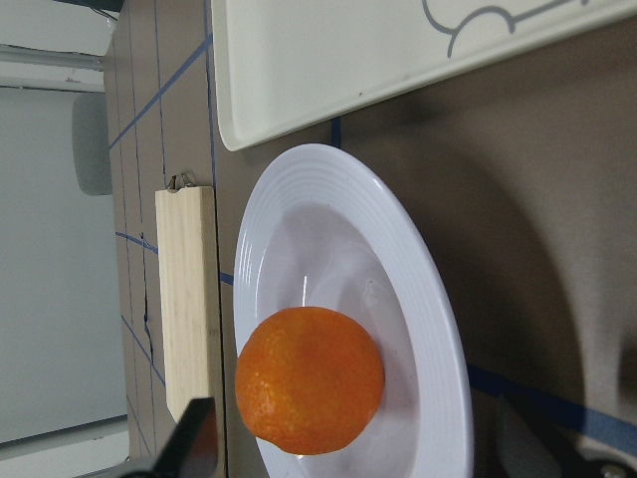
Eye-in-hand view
Relative to the end effector, the orange falls on the left.
Right now, the plate at (x=328, y=239) is 11 centimeters from the gripper tips.
Depth-wise, along the approach, the orange lies in front of the fingers by 4 centimeters.
